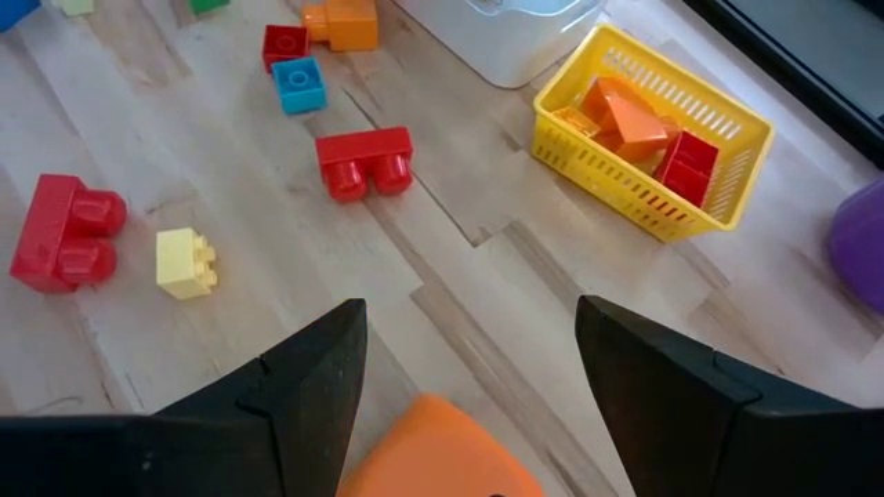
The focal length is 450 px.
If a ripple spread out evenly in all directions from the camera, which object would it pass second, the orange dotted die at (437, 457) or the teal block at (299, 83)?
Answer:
The teal block.
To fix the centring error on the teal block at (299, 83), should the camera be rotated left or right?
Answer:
Left.
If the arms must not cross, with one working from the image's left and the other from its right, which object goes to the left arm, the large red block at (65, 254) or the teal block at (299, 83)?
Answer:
The large red block.
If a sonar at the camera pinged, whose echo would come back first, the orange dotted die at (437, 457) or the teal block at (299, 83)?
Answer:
The orange dotted die.
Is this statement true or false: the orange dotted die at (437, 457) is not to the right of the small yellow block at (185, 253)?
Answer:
False.
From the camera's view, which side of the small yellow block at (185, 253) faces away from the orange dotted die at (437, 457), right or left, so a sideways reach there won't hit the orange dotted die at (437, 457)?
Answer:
Left.
